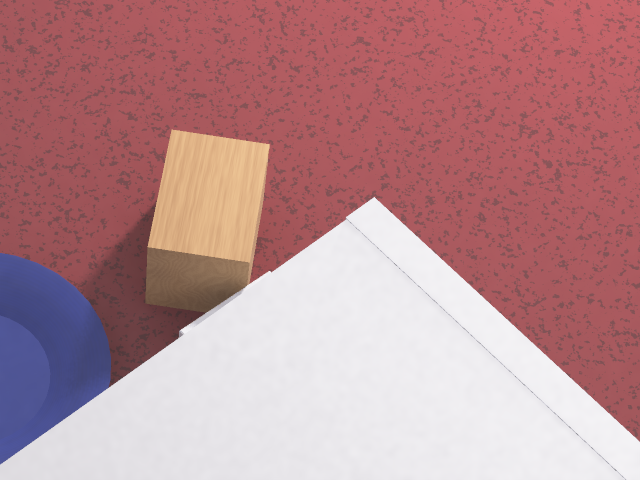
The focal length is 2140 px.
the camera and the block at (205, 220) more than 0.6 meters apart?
Yes.
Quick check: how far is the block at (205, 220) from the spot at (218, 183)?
0.03 meters
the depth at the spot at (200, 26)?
I'd estimate 1.34 meters.
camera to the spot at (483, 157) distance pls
Looks like 1.30 meters.
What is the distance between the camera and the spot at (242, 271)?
The camera is 1.18 meters from the spot at (242, 271).
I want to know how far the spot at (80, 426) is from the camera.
The depth is 0.65 meters.
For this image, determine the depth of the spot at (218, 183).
It's roughly 1.21 meters from the lens.
